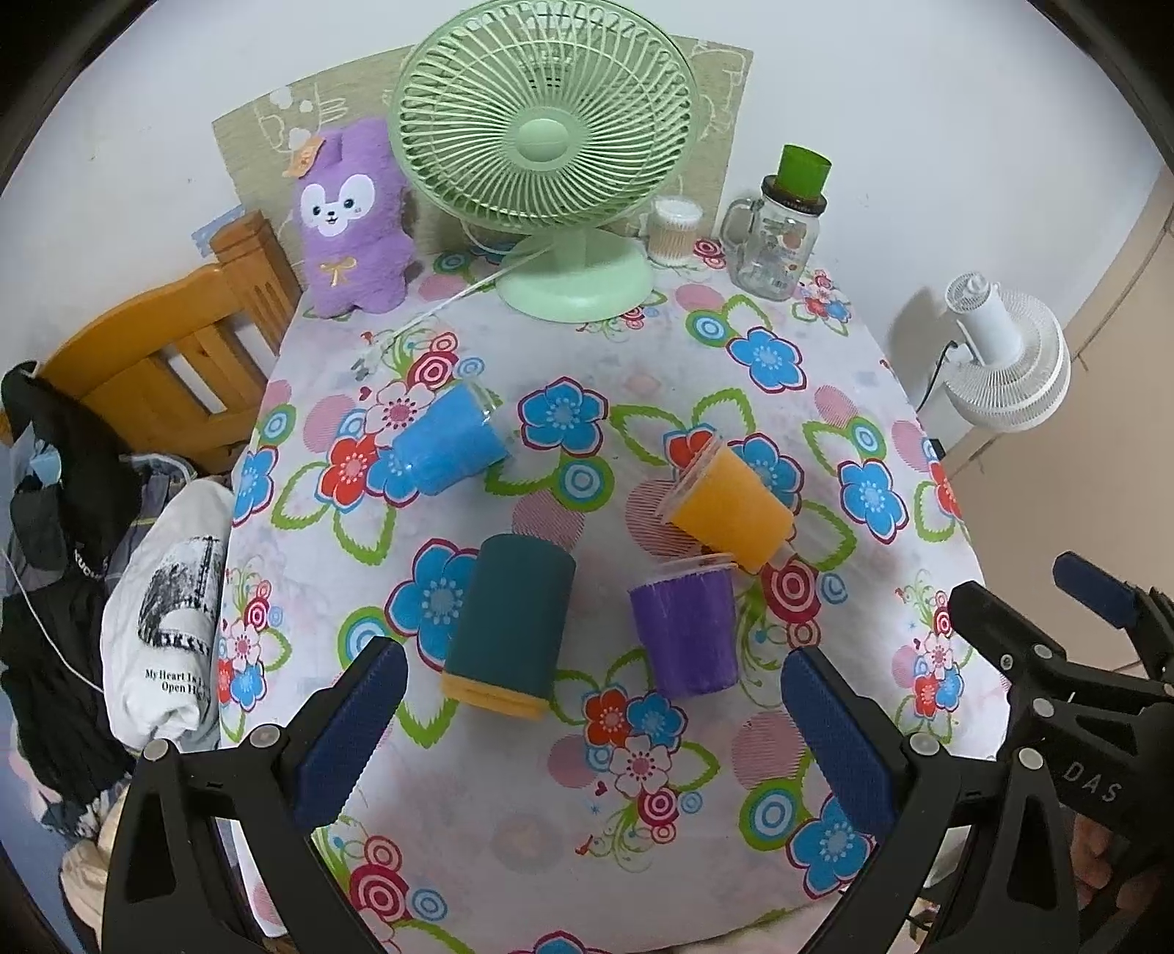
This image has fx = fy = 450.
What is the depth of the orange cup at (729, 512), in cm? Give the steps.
Actual span: about 5.9 cm
Edge pixels: (705, 544), (758, 476)
Span in the image = sqrt((758 - 705)^2 + (544 - 476)^2) = 86 px
Depth = focal length * actual span / span in the image = 450 * 5.9 / 86 = 30.9 cm
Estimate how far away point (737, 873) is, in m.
0.227
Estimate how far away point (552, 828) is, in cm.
24.3
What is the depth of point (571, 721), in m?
0.276
